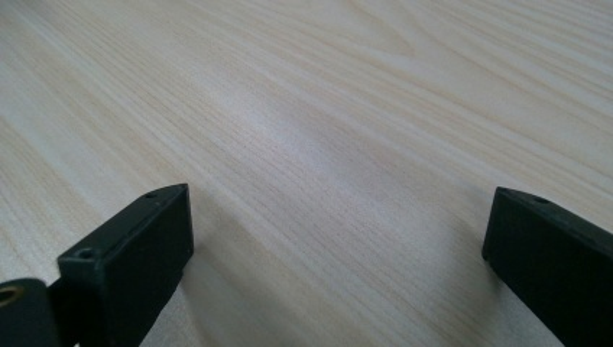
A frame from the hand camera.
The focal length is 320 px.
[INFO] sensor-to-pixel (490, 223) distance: 3.3 in
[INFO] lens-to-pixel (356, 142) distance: 4.7 in
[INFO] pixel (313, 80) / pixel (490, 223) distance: 3.4 in
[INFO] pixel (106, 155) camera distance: 4.6 in
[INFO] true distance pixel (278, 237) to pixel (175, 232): 1.6 in
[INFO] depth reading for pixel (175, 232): 2.8 in
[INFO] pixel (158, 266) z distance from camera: 2.5 in
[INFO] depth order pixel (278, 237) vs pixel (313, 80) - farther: pixel (313, 80)
